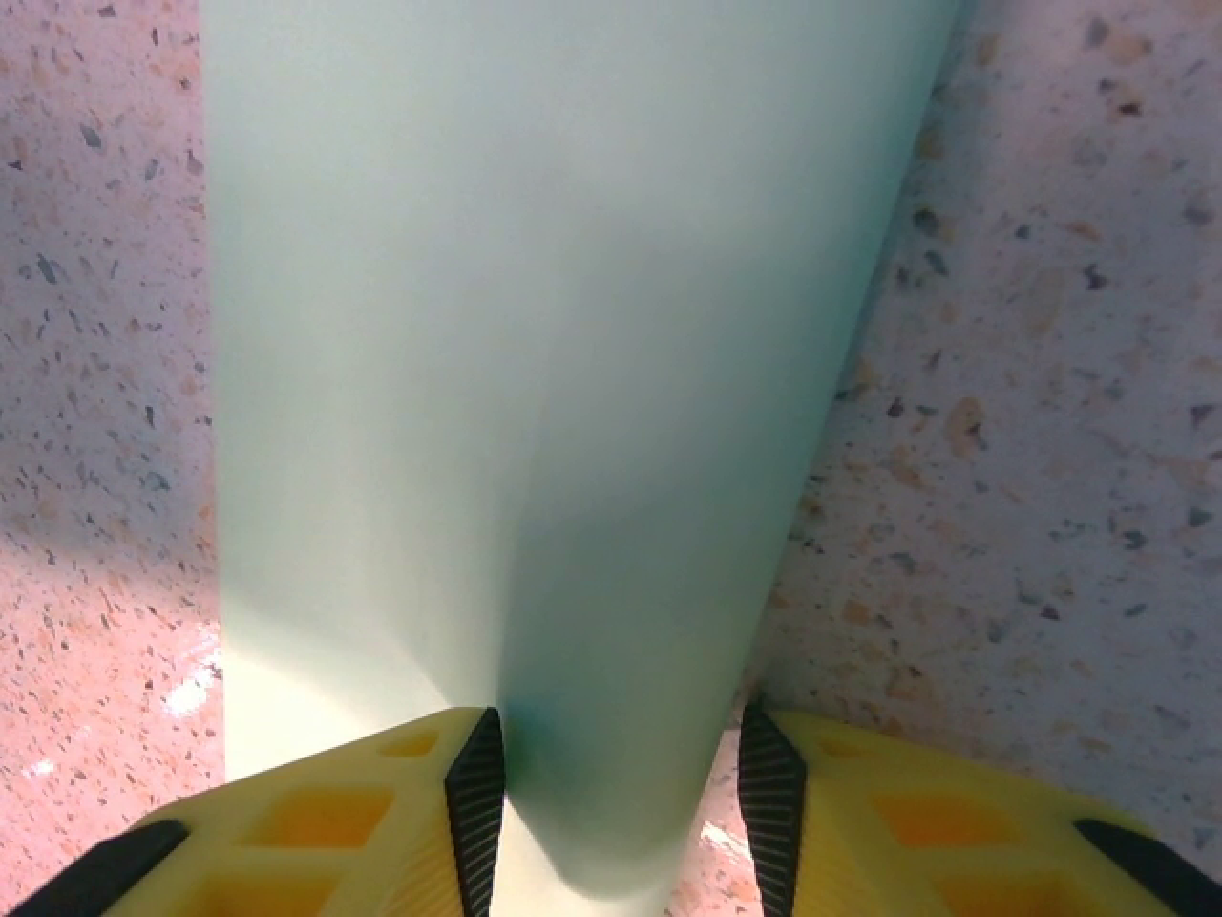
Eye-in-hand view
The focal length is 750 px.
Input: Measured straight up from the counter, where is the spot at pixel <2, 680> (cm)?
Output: 0.0 cm
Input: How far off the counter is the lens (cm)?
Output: 7.7 cm
